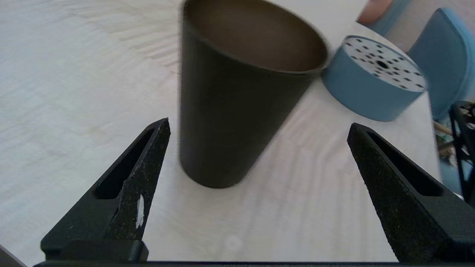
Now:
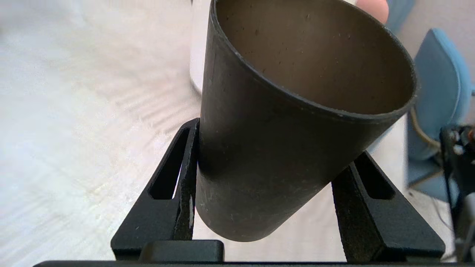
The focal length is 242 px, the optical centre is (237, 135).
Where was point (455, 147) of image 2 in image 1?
[468, 123]
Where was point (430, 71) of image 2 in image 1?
[436, 51]
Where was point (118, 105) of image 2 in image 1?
[121, 41]
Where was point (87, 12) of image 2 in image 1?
out of view
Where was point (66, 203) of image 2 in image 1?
[65, 140]
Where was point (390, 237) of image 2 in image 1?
on the gripper
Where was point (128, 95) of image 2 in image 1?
[133, 31]
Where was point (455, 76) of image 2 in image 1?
[464, 55]
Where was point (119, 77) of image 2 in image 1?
[121, 12]
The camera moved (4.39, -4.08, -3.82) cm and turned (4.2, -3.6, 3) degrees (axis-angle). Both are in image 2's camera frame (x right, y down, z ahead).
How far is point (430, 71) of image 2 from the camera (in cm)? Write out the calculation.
In image 1: (436, 51)
Lens distortion: small
With the camera's turn undone = (436, 51) rotated by (-4.2, 3.6, -3) degrees = (453, 56)
Parallax in x = 453 - 430 = 23 px
Pixels from centre = 453 - 237 = 216 px
Depth = (focal length * move right - pixels from centre * move ahead) / parallax = (242 * 4.39 - 216 * (-3.82)) / 23 = (1062.38 - (-825.12)) / 23 = 1887.5 / 23 = 82.1 cm
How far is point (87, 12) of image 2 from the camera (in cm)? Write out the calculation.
In image 1: out of view, so can't triangulate
Depth ~ 52.7 cm
